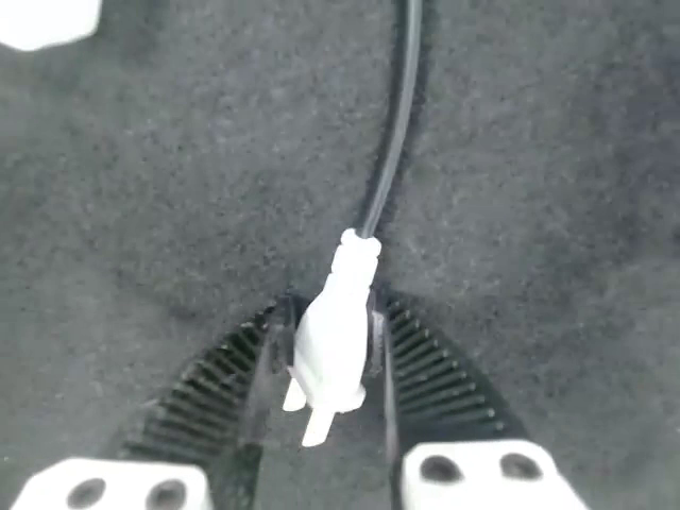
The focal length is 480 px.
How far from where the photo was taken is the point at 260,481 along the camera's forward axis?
157 millimetres

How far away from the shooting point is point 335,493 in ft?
0.515

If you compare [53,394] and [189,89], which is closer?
[189,89]

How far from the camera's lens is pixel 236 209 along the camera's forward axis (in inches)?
4.28

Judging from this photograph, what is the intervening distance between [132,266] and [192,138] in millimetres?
38

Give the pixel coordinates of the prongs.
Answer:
(316,427)

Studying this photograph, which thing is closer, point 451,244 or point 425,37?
point 425,37

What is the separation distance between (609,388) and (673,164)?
0.062 metres

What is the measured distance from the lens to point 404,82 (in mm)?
93

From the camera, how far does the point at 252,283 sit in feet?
0.388

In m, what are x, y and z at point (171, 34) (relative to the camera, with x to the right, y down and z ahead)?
(-0.031, -0.040, 0.091)

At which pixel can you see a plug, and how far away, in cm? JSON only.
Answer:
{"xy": [335, 342], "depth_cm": 11.4}

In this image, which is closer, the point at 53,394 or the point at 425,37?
the point at 425,37

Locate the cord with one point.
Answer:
(395, 128)

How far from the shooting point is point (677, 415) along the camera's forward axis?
133 mm

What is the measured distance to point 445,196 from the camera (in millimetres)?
104

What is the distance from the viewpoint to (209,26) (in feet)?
0.296

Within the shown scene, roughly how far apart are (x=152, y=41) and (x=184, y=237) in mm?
42

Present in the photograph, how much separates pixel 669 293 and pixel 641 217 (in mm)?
23

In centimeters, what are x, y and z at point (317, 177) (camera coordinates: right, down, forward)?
(-0.4, -1.5, 10.4)
